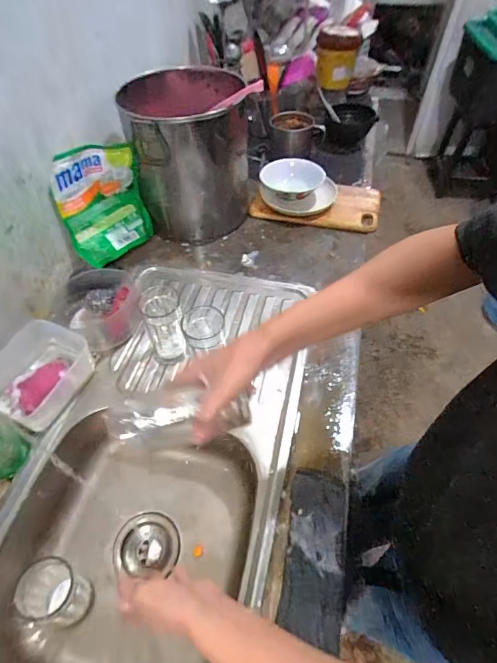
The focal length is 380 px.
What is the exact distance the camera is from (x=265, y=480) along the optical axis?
56.7 centimetres

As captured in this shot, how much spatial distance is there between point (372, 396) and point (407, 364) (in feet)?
0.763

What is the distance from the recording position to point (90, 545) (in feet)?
2.048

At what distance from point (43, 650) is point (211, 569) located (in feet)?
0.828

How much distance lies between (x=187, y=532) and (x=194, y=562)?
4.6 centimetres

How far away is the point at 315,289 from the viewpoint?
79.5 centimetres

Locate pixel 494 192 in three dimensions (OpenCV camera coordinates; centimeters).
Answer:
(145.0, -82.1, 229.1)

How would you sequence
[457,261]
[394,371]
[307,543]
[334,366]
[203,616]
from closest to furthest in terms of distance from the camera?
[203,616], [457,261], [307,543], [334,366], [394,371]

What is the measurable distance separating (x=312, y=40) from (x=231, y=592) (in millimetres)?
1857

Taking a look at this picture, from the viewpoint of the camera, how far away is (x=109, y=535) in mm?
642

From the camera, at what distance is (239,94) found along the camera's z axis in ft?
2.263

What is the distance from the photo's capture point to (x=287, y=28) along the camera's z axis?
1491mm

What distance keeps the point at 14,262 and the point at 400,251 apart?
2.038 feet

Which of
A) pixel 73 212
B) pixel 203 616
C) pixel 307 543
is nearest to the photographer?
pixel 203 616

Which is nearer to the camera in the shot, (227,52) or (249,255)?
(249,255)

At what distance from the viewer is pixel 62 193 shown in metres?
0.727

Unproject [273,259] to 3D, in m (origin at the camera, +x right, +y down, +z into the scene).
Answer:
(0.057, -0.164, 0.866)

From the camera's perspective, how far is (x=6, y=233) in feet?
2.007

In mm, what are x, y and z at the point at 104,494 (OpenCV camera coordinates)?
(-255, 290, 655)

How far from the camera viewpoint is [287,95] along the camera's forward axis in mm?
1180

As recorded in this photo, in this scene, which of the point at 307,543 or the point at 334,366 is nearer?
the point at 307,543

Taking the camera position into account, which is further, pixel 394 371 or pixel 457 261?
pixel 394 371

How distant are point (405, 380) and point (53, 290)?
1.425 metres
